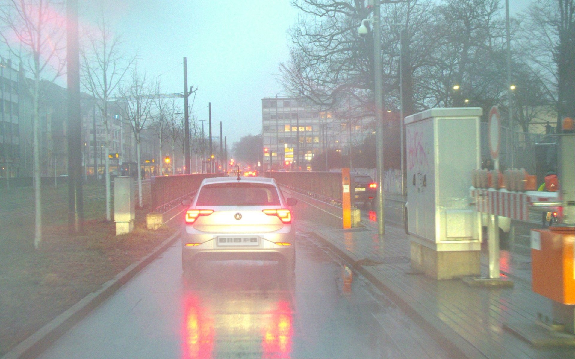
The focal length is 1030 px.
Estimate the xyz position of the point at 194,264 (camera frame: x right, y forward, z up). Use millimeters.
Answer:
(-1272, 14293, -1226)

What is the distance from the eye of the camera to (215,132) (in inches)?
565

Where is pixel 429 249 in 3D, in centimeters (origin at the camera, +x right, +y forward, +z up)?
(191, 1357, -97)

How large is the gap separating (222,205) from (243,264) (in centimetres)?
87

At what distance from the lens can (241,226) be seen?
1435cm

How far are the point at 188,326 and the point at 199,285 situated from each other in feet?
1.97

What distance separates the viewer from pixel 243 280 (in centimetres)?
1427

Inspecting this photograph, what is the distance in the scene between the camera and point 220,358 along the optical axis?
14.2 m

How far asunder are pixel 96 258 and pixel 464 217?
6869mm

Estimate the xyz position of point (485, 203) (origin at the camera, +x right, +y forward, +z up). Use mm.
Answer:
(2304, 11846, -314)

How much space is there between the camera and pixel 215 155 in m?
14.3

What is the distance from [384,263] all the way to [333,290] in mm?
1641

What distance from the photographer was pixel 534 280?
9.88 m

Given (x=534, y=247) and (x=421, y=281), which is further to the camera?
(x=421, y=281)

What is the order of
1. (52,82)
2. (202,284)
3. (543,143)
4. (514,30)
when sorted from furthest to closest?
(52,82), (202,284), (514,30), (543,143)

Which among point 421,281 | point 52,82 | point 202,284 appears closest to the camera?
point 421,281

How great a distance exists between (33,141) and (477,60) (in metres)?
10.4

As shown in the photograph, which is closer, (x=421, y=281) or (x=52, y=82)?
(x=421, y=281)

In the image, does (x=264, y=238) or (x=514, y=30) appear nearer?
(x=514, y=30)

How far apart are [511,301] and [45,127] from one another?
447 inches

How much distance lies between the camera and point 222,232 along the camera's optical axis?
14.4 m

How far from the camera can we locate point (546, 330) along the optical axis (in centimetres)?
829

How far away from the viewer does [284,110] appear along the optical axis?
14.4m
